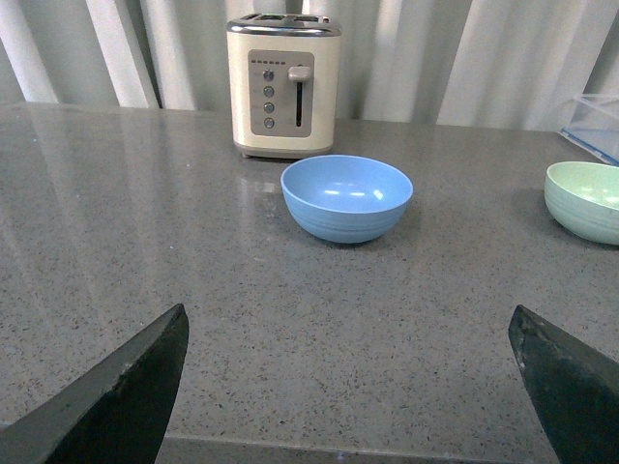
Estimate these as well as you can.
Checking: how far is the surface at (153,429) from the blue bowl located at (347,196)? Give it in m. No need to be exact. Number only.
0.40

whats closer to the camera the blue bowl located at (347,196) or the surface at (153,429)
surface at (153,429)

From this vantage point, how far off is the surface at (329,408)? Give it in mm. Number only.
238

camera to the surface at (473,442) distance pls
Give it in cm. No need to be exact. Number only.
22

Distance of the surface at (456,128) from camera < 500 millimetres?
no

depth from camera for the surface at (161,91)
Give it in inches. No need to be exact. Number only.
31

